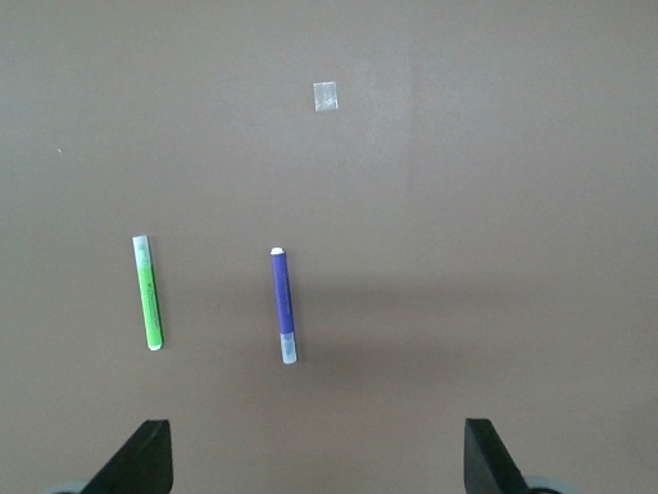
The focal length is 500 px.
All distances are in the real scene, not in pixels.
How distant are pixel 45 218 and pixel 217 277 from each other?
207 millimetres

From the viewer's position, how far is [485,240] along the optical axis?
0.54m

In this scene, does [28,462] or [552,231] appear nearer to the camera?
[552,231]

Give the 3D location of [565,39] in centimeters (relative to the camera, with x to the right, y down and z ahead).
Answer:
(24.9, -21.9, 50.8)

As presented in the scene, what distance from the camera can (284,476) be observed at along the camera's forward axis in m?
0.60

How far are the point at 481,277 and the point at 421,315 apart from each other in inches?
3.12

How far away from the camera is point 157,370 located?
592 millimetres

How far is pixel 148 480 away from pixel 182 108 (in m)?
0.48

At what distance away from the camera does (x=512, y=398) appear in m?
0.56

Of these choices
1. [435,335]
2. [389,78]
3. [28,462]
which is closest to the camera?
[389,78]

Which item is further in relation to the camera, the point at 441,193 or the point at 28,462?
the point at 28,462

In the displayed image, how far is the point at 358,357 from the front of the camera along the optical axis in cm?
57.2

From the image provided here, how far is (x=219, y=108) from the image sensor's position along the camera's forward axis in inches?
21.49

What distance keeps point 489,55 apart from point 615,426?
444 millimetres

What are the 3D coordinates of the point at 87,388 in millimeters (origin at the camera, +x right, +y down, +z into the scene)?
(-286, 168, 601)

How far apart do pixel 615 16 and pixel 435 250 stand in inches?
12.15

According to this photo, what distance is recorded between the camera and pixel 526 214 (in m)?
0.54

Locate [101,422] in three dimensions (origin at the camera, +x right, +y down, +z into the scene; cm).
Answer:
(-27.2, 21.1, 60.6)

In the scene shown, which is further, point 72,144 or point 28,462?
point 28,462

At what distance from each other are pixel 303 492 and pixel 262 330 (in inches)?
8.08

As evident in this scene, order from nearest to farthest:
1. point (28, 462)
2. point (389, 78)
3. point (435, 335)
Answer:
point (389, 78)
point (435, 335)
point (28, 462)

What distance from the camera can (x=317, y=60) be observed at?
0.53 metres

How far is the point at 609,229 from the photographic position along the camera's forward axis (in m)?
0.53
